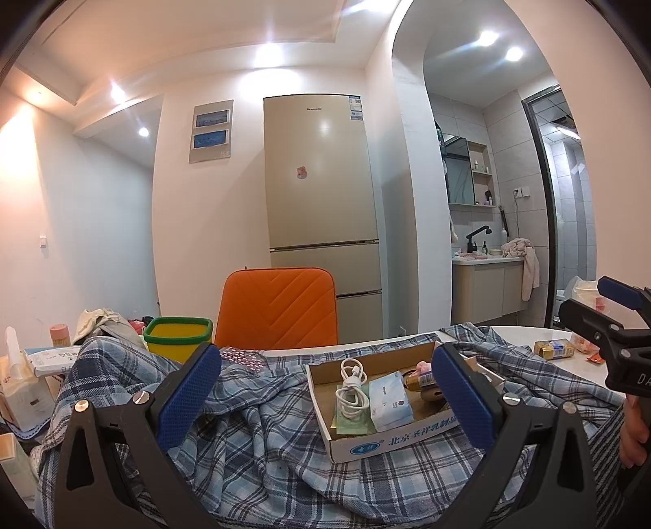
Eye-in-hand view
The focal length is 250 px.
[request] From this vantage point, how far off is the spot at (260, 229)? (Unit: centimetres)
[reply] 159.7 cm.
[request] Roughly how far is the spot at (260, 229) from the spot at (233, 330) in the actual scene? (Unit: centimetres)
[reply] 104.8 cm.
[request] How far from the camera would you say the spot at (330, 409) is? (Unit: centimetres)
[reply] 30.9 cm.
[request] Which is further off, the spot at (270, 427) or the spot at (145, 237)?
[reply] The spot at (145, 237).
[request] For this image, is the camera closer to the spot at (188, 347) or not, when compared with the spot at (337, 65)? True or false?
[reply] True.
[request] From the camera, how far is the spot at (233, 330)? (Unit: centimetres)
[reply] 66.0 cm.
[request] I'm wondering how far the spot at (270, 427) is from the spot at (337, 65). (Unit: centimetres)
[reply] 226.3 cm.
